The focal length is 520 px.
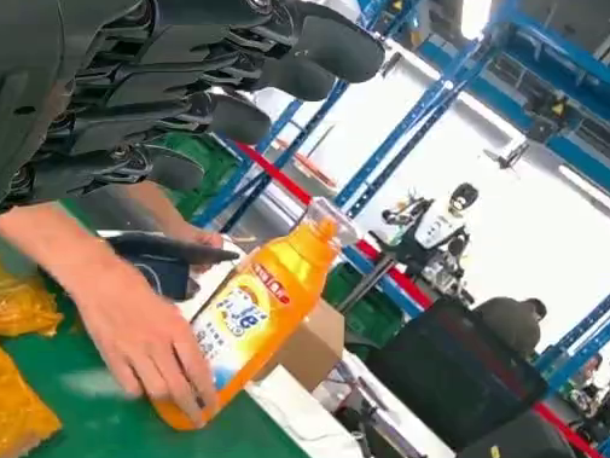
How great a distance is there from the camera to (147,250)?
71.1 centimetres

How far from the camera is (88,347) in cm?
55.5

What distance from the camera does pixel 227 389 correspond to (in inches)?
21.42

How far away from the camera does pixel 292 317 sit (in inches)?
20.93

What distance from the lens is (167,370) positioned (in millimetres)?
492

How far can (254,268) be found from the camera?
53.9cm
